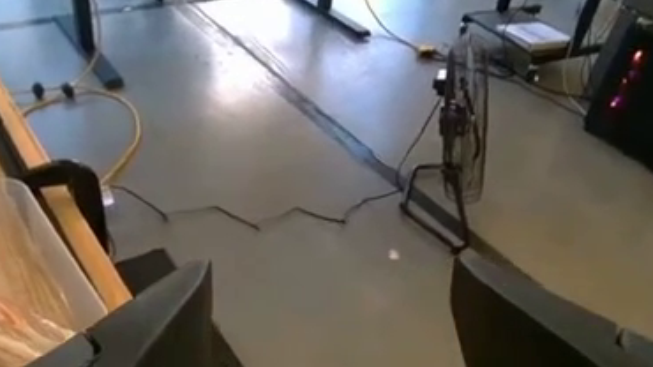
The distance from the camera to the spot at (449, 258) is 184.7 centimetres.
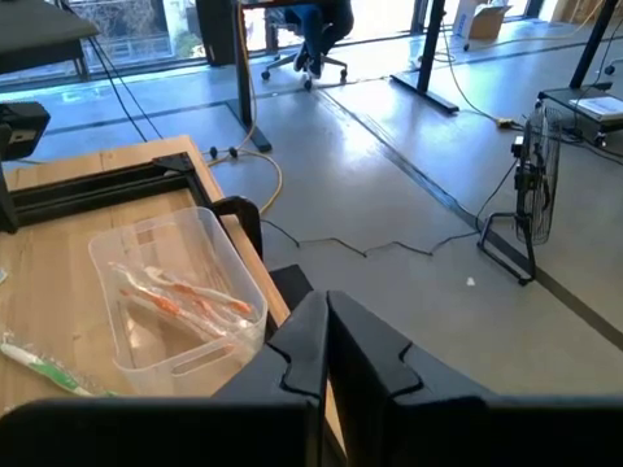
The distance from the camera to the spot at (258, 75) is 351.5 centimetres.
